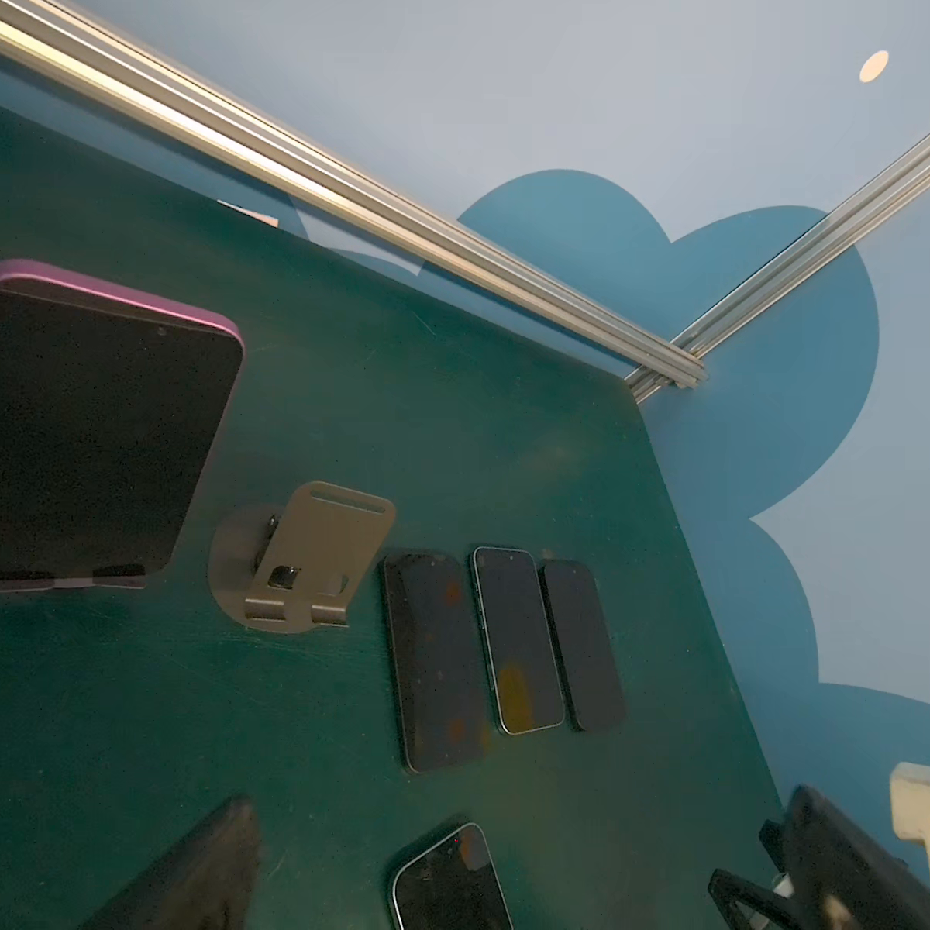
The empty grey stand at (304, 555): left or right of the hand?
Left
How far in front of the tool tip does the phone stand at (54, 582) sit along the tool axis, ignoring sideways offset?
14cm
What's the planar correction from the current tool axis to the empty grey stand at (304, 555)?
11cm to the left / 5cm down
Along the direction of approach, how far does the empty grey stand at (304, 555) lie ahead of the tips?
18cm
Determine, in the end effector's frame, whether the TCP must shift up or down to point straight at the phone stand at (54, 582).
Down
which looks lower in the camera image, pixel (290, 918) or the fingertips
Pixel (290, 918)
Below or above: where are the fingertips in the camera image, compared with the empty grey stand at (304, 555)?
Below
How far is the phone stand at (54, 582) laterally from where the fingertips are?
21cm to the left
